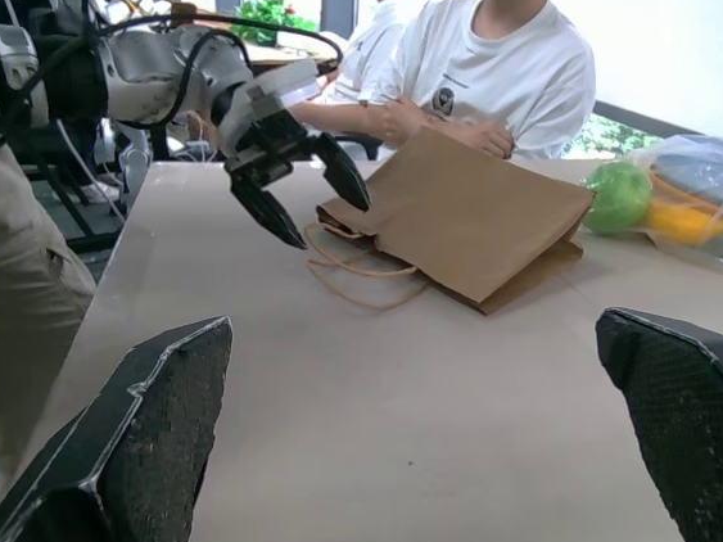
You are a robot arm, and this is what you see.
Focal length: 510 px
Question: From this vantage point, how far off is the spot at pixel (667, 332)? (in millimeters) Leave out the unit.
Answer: 81

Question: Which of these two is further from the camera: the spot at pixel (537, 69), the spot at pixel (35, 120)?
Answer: spot at pixel (537, 69)

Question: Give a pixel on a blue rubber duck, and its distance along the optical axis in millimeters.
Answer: Not in this picture.

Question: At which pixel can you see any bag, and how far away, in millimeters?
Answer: (479, 215), 444 millimetres

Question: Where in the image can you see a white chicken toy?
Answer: No white chicken toy visible.

